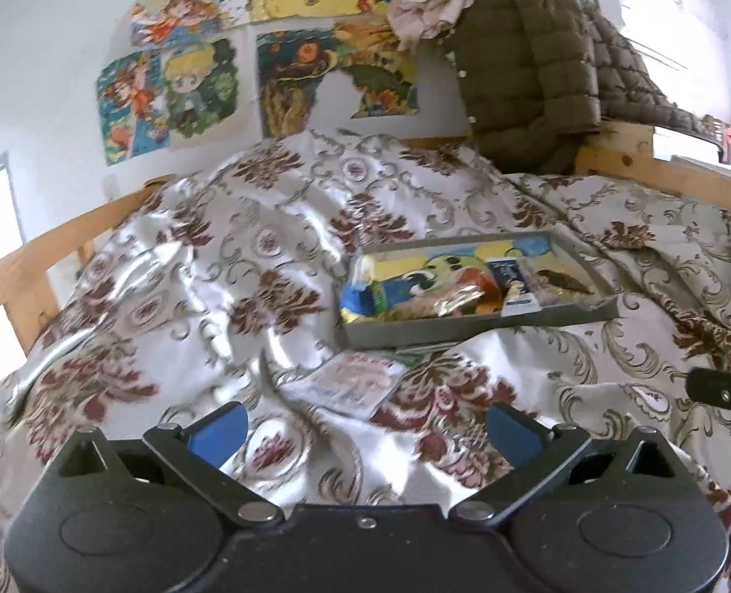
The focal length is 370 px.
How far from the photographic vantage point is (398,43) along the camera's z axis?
40.47 inches

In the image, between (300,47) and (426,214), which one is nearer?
(426,214)

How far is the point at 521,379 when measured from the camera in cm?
33.9

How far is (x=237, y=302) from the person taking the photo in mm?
528

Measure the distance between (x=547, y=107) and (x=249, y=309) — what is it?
779 mm

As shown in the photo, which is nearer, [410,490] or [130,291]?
[410,490]

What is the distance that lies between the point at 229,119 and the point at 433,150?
65.0cm

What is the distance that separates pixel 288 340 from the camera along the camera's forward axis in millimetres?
415

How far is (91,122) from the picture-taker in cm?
89.0

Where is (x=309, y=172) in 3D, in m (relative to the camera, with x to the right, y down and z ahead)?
(-0.119, -0.263, 0.751)

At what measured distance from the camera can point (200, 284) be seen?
531mm

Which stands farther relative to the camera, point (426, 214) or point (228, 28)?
point (228, 28)

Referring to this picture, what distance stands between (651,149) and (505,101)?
405 mm

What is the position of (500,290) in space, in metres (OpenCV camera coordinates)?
(0.165, -0.009, 0.435)

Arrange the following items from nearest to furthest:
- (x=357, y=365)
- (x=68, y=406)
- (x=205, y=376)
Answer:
(x=68, y=406)
(x=205, y=376)
(x=357, y=365)

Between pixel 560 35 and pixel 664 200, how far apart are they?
0.466m

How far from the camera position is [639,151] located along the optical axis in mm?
575

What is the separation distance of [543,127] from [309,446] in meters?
0.865

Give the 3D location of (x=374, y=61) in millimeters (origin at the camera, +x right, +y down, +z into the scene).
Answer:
(30, -776, 1044)

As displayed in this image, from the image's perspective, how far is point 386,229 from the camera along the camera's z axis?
0.682m

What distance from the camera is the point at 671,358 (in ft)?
1.003

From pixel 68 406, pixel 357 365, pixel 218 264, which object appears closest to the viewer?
pixel 68 406

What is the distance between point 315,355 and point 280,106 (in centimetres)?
95.0
